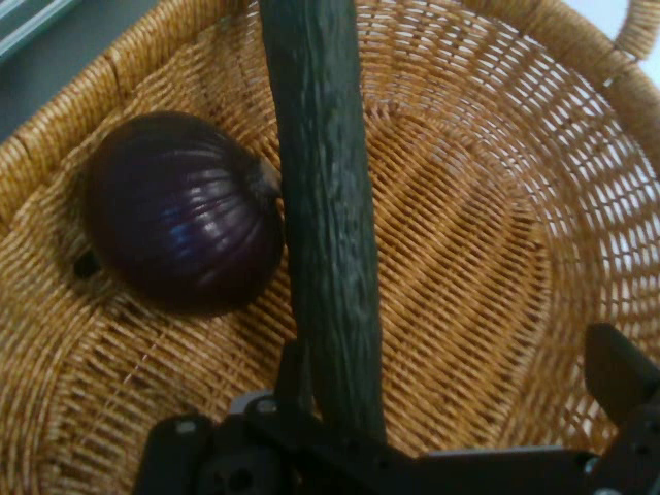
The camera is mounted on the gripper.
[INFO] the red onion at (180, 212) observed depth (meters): 0.22
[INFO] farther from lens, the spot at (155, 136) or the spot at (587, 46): spot at (587, 46)
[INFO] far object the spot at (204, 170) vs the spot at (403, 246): spot at (403, 246)
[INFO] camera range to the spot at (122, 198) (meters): 0.22
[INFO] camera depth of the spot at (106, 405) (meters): 0.25
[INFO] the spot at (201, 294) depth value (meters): 0.23
